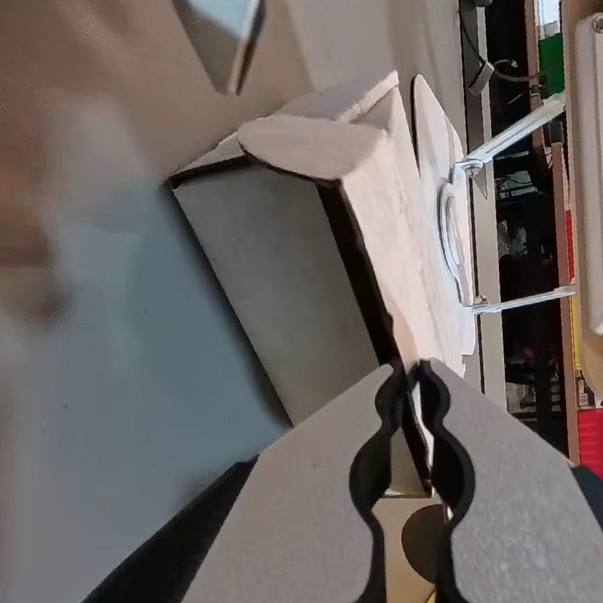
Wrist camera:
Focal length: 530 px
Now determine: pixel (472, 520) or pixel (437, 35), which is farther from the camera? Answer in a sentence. From the camera's viewpoint, the farther of pixel (472, 520) and pixel (437, 35) is pixel (437, 35).
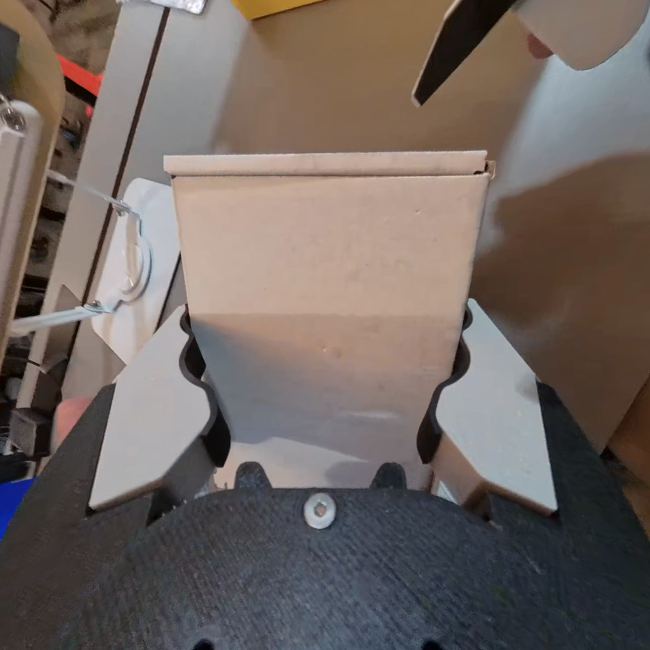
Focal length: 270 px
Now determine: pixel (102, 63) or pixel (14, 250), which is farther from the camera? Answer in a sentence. From the camera's viewpoint, the farther of pixel (102, 63) and pixel (14, 250) is pixel (102, 63).
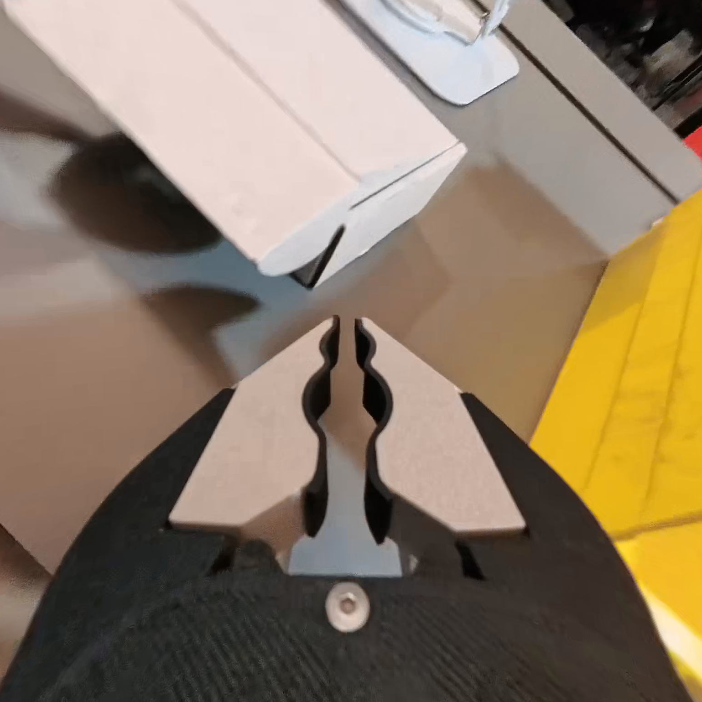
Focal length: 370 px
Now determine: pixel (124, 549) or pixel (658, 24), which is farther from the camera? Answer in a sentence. From the camera's viewpoint, the farther of pixel (124, 549) and pixel (658, 24) is pixel (658, 24).
